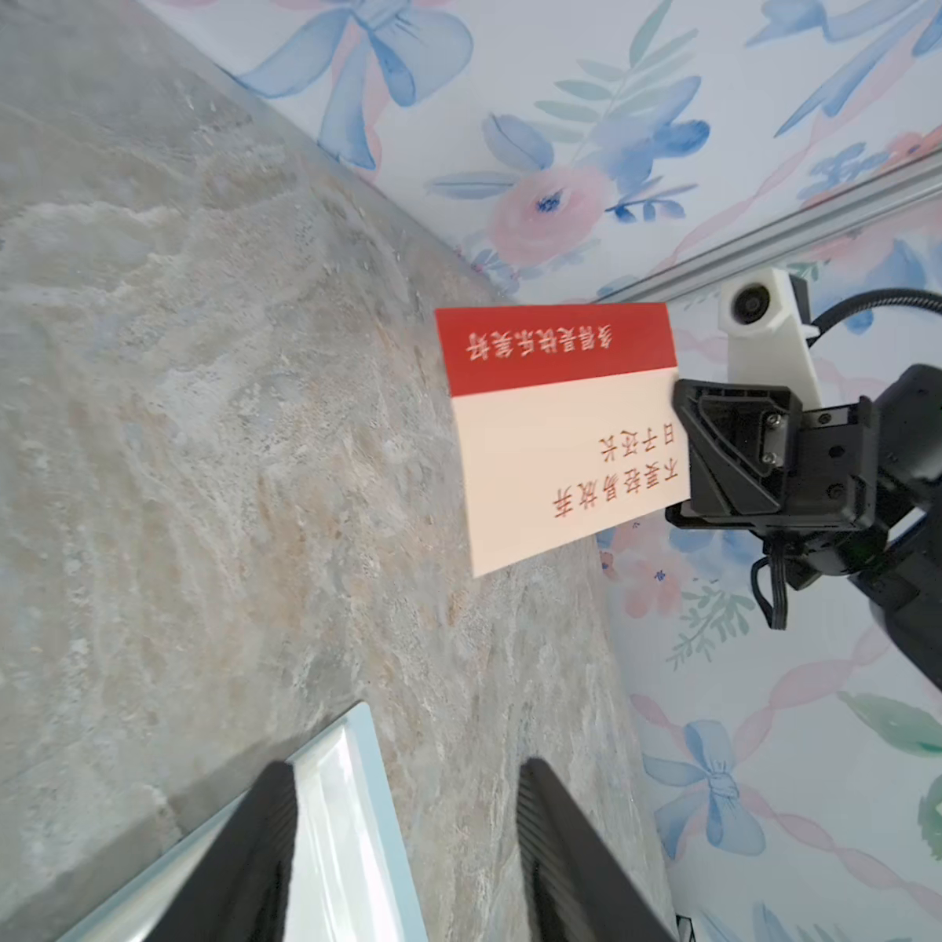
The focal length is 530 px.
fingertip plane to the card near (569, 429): 142 millimetres
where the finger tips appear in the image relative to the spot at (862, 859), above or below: above
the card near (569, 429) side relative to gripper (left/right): right
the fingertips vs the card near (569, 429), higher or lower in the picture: lower
